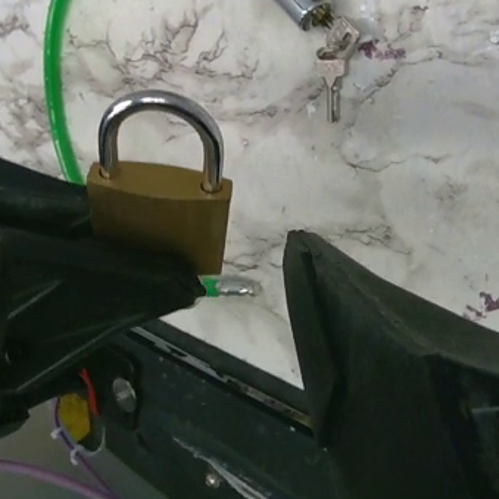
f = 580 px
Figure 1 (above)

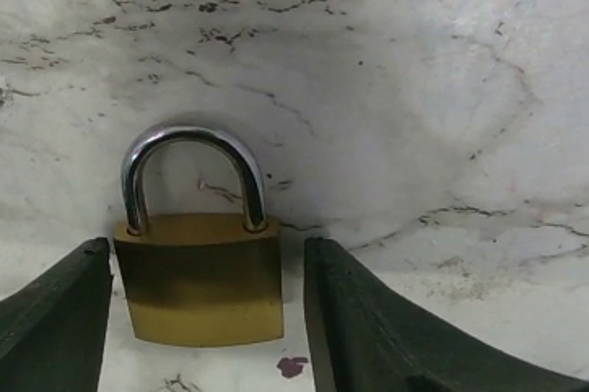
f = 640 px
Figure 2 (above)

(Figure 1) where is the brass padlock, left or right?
left
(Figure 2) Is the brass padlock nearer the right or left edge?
left
